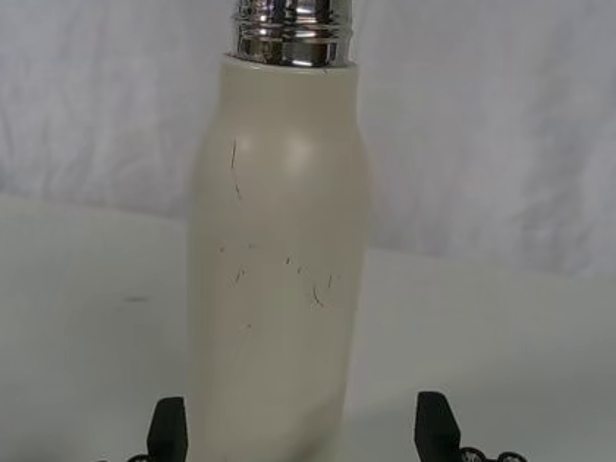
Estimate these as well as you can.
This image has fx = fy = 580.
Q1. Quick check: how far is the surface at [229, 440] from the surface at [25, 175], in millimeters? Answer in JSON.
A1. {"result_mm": 575}

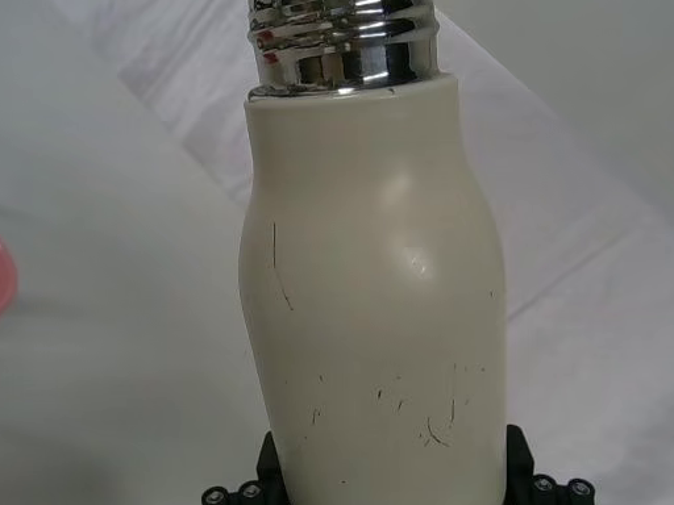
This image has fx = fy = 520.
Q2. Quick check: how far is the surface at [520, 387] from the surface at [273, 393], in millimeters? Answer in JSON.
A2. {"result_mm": 466}

